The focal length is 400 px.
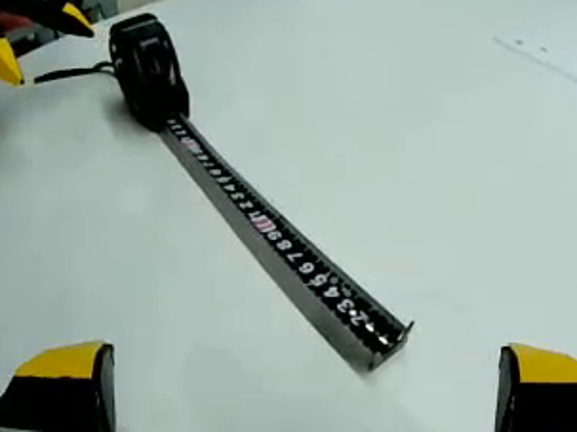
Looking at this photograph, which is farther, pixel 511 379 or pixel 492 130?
pixel 492 130

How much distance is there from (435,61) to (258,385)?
1.115 feet

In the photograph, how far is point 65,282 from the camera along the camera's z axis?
220 millimetres

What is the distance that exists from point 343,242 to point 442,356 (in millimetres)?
84

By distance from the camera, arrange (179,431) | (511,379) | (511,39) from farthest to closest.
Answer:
1. (511,39)
2. (179,431)
3. (511,379)

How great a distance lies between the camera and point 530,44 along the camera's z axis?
36.9cm

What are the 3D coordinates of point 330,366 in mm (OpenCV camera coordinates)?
(18, 70, 177)

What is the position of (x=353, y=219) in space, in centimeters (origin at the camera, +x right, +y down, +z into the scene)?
(3.7, 0.3, 23.3)

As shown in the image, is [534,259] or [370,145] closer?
[534,259]

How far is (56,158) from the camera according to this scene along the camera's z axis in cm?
31.7

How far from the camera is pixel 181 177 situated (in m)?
0.283

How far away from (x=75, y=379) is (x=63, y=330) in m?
0.126

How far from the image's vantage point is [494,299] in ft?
0.619

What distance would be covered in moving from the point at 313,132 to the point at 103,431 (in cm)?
26.2

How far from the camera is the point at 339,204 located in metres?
0.244

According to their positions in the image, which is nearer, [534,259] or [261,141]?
[534,259]

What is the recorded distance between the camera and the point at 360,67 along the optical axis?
372 millimetres

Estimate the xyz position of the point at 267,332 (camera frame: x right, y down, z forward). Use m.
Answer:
(-0.010, 0.057, 0.190)

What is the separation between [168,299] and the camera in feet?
0.675

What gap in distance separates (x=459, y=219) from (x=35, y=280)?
26.7 centimetres

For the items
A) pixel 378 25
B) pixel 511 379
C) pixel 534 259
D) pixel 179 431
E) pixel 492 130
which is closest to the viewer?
pixel 511 379

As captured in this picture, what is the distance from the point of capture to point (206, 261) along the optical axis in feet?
0.735

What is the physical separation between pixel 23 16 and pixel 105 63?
0.135 metres
